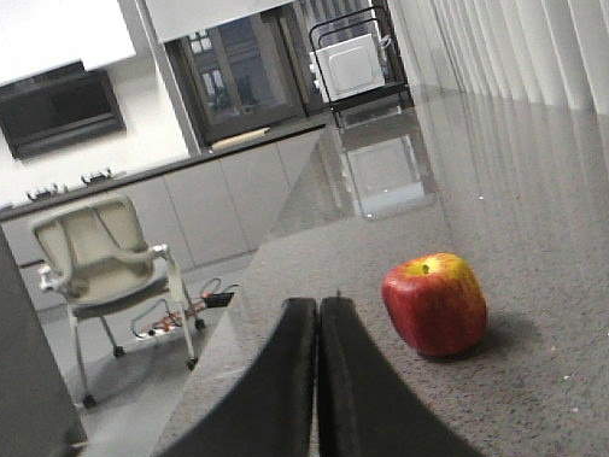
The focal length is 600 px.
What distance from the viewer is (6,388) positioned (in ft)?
6.807

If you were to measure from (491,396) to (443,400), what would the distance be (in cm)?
3.0

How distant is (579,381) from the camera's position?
0.352 meters

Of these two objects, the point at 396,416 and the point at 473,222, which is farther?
the point at 473,222

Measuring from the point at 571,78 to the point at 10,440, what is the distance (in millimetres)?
1990

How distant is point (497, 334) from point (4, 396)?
2.033 meters

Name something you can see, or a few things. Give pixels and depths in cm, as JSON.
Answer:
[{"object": "apple", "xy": [435, 304], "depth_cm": 40.7}]

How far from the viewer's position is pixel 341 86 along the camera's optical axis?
2.684 metres

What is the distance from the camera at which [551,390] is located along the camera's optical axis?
353 millimetres

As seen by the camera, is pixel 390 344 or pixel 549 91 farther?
pixel 549 91

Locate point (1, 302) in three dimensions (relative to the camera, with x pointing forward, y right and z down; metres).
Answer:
(2.151, -1.061, 0.256)

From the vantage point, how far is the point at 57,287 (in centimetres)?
263.0

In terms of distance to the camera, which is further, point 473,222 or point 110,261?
point 110,261

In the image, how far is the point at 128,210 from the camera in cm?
260.2

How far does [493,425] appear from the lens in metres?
0.339

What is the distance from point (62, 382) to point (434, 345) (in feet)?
7.477

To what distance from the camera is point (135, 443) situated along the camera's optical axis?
2287mm

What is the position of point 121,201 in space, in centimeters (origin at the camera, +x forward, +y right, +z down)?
(258.2, -78.7, -11.6)
